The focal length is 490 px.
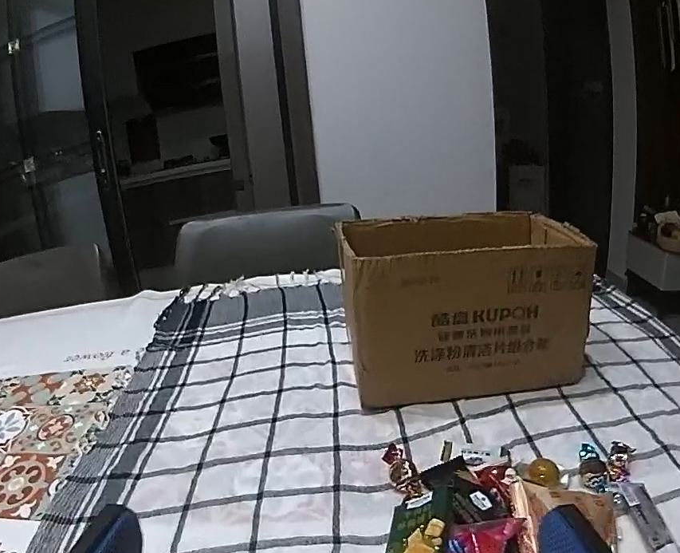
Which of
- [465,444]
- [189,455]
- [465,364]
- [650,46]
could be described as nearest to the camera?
[465,444]

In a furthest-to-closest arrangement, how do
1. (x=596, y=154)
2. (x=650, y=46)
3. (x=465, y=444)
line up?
(x=596, y=154), (x=650, y=46), (x=465, y=444)

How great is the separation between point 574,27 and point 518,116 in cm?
94.7

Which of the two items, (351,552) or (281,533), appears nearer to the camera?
(351,552)

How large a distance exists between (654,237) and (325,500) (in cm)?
246.7

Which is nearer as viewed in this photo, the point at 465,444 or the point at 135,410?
the point at 465,444

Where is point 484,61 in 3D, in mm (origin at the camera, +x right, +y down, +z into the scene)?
(465, -730, 1470)

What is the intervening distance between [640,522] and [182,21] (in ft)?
12.821

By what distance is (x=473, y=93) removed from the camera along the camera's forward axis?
1.505 m

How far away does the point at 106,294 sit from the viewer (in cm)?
90.8

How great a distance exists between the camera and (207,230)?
93.9 cm

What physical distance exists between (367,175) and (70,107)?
44.61 inches

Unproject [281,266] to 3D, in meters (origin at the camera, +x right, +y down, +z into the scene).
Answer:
(-0.109, -0.019, 0.923)

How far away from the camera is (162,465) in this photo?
39.9 cm

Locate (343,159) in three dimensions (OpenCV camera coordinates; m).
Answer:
(0.013, -0.382, 1.574)

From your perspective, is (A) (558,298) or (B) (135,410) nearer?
(A) (558,298)

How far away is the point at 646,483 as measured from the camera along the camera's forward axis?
0.313 m

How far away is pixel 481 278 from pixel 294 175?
1285 millimetres

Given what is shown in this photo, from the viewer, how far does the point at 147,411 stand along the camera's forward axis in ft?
1.601

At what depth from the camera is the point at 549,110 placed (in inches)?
133.74

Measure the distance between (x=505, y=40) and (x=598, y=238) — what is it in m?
1.730

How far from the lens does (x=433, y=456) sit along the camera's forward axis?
38.3 cm

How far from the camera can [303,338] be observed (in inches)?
24.62
